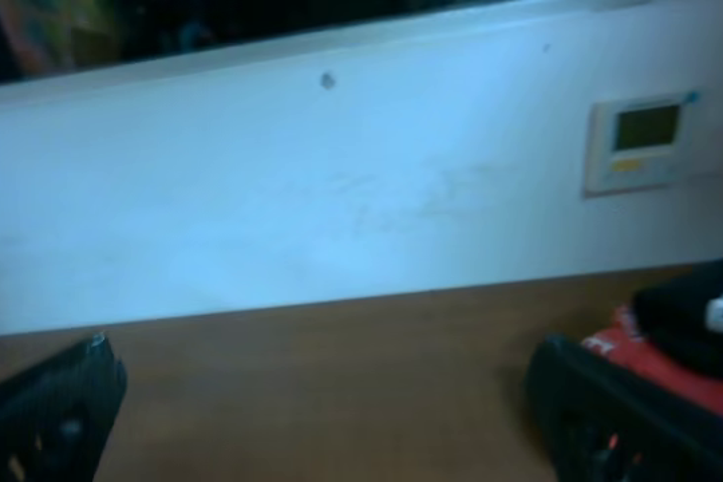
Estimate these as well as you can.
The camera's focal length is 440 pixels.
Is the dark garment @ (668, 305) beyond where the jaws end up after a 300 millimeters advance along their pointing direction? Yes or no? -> No
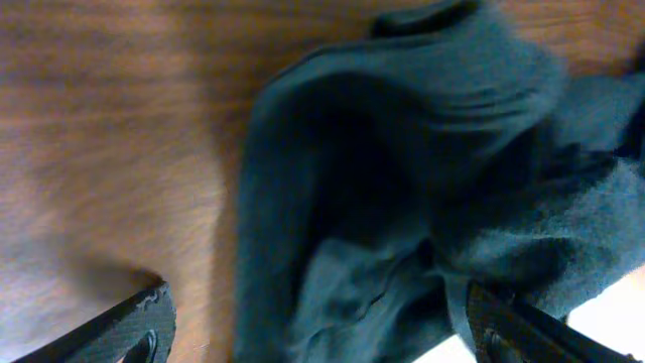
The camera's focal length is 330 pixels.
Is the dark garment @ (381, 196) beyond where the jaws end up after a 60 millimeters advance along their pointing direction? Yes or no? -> No
